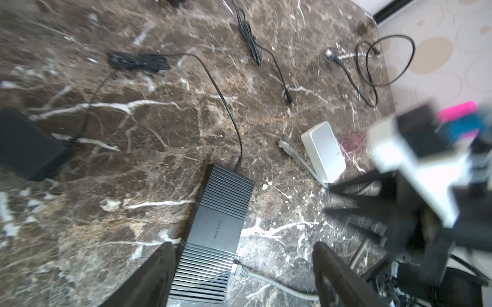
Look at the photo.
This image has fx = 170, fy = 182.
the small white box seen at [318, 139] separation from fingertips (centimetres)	29.0
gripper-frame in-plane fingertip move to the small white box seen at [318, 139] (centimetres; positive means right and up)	(14.9, -3.8)
